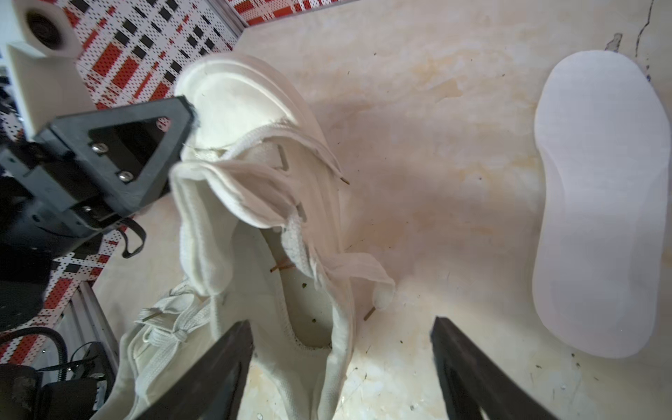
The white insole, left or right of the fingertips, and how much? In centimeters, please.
20.3 right
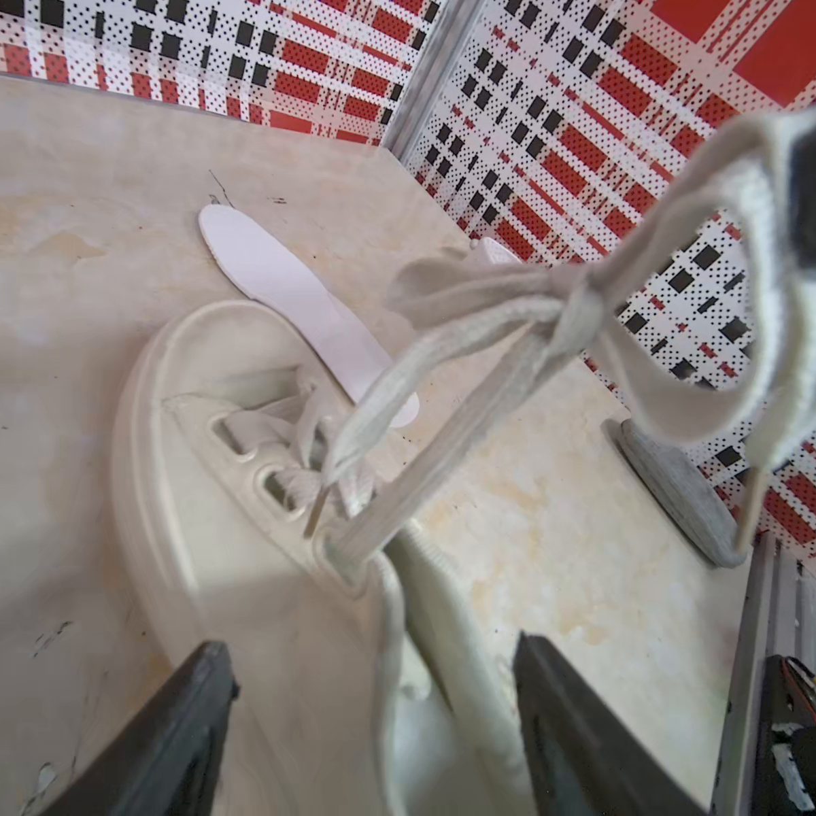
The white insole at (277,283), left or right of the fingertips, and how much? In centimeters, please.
7.7 left
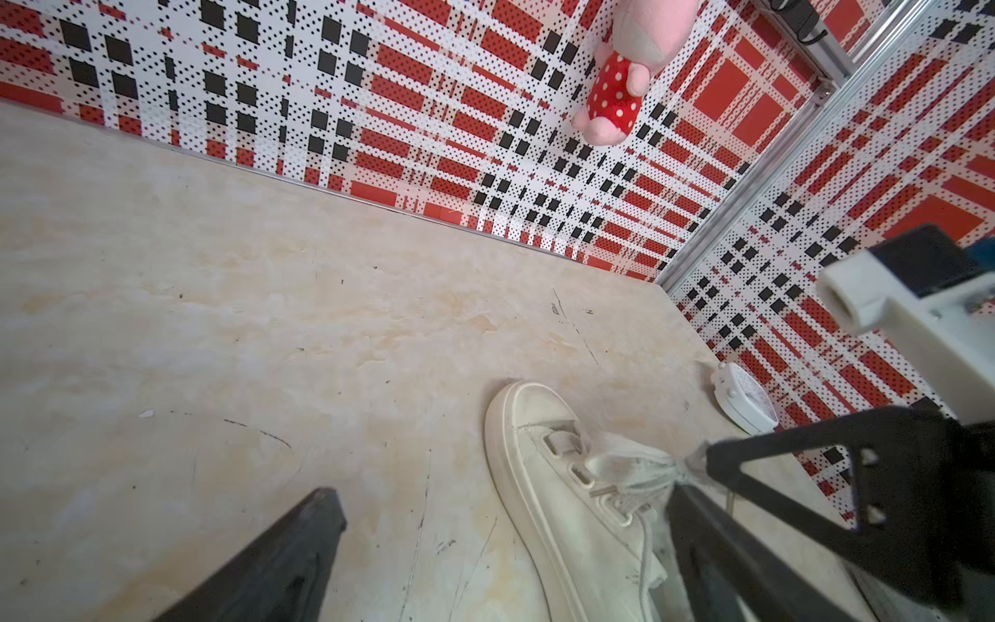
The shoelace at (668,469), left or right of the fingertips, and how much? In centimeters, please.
10.5 right
